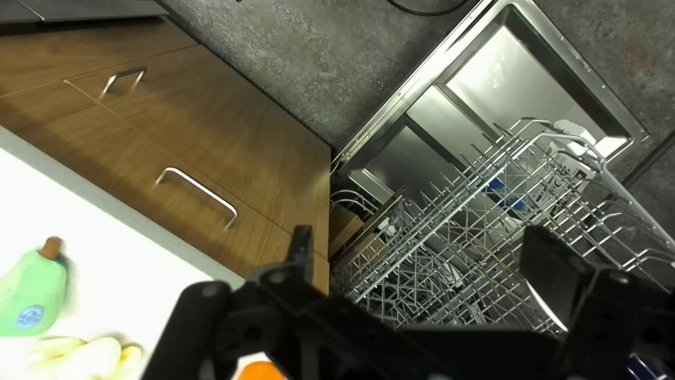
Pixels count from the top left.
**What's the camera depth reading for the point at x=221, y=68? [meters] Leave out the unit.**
1.055

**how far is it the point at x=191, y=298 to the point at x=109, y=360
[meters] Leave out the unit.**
0.425

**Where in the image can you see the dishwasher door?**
x=505, y=78

